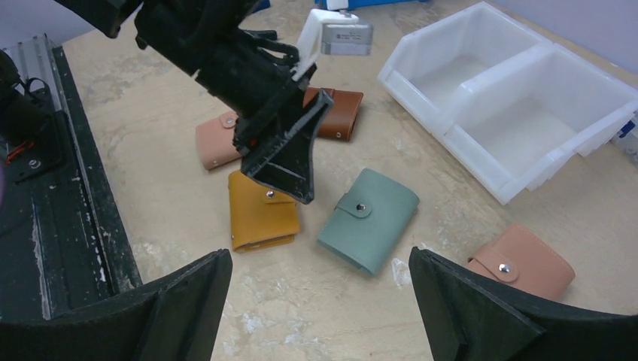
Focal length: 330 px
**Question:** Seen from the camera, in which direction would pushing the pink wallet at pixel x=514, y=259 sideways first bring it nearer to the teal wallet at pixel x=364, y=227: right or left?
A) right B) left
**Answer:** B)

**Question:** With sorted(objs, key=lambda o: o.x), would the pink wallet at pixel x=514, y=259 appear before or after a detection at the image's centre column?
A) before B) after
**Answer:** B)

